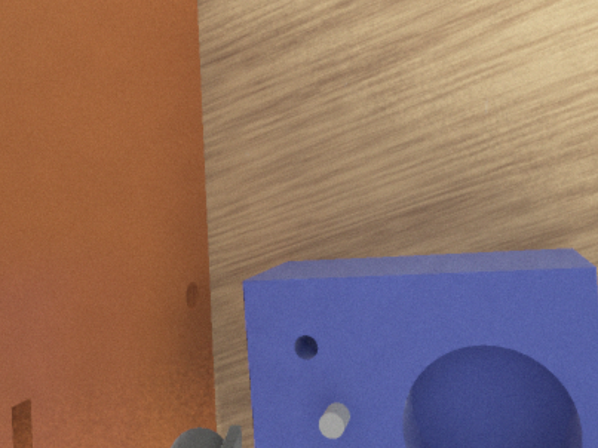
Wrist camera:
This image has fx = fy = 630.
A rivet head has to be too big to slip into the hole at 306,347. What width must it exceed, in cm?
0.7 cm
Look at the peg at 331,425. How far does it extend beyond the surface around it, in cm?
0.8 cm
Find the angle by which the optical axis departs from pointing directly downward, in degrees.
17 deg
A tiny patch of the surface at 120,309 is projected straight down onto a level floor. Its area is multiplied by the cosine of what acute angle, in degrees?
90 deg
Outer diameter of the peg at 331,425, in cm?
0.7 cm
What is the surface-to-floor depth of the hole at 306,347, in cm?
1.3 cm
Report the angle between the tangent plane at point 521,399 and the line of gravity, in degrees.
90 deg
